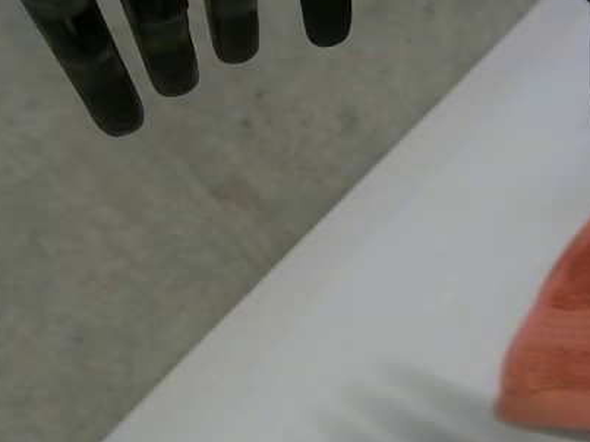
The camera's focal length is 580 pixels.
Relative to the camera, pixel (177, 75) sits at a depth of 7.5 inches.
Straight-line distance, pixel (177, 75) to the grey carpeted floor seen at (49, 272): 19.8 inches.
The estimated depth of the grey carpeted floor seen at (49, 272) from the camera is 24.8 inches.
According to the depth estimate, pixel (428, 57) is 31.6 inches from the camera.
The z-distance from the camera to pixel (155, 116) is 26.4 inches.
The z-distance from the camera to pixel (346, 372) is 15.7 inches.
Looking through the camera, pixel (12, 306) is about 24.3 inches away.
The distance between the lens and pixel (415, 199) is 22.5 inches.
